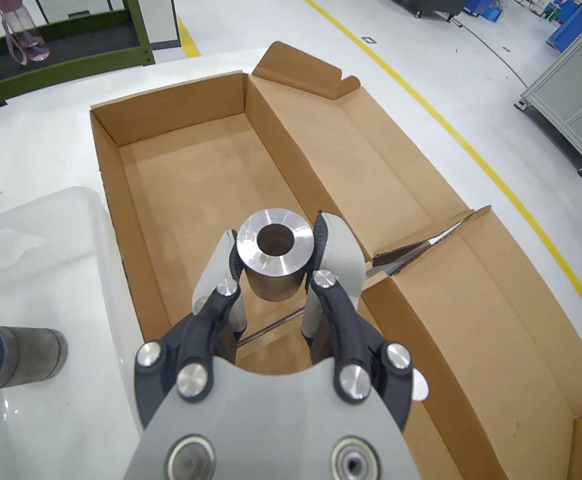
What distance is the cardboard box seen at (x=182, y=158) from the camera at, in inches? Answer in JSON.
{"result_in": 12.4}

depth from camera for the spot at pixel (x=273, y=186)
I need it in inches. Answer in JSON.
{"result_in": 12.4}

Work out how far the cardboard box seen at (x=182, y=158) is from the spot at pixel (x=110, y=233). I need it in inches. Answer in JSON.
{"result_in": 6.8}

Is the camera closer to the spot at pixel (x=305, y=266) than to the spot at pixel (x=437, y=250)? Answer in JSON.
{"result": true}

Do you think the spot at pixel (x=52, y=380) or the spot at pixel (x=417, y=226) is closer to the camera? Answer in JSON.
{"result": "spot at pixel (x=52, y=380)"}

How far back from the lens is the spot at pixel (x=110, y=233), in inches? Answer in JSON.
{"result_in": 7.1}

